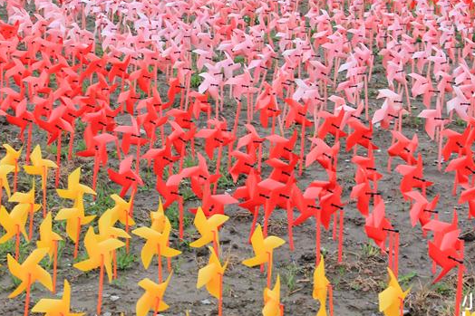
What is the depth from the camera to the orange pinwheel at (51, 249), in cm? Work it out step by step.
Edges: (48, 213), (54, 291)
Actual size across the line of sight ≈ 24.2 cm
Size in the image = √((54 - 48)² + (291 - 213)²) = 78 px
Focal length ≈ 910 px
Distance = focal length × actual size / size in the image = 910 × 24.2 / 78 = 282.3 cm
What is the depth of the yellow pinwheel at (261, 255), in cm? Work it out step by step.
Edges: (281, 238), (266, 286)
Actual size across the line of sight ≈ 15.5 cm
Size in the image = √((281 - 266)² + (286 - 238)²) = 50 px
Distance = focal length × actual size / size in the image = 910 × 15.5 / 50 = 282.1 cm
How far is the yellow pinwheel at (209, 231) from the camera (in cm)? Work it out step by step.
Edges: (202, 209), (191, 246)
Actual size across the line of sight ≈ 12.5 cm
Size in the image = √((202 - 191)² + (246 - 209)²) = 39 px
Distance = focal length × actual size / size in the image = 910 × 12.5 / 39 = 291.7 cm
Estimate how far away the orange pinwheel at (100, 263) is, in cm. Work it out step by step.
Edges: (121, 240), (96, 314)
Actual size across the line of sight ≈ 24.1 cm
Size in the image = √((121 - 96)² + (314 - 240)²) = 78 px
Distance = focal length × actual size / size in the image = 910 × 24.1 / 78 = 281.2 cm
